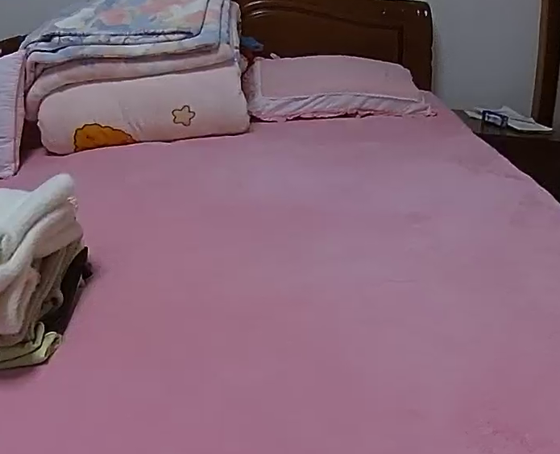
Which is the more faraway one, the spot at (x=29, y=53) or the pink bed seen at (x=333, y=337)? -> the spot at (x=29, y=53)
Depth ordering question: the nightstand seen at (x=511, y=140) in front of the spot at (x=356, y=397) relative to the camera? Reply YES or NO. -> NO
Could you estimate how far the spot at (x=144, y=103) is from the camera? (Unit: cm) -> 136cm
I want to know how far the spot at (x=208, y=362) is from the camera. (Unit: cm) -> 54cm
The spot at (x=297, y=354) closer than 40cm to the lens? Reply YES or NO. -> NO
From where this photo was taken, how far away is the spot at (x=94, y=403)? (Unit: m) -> 0.49m
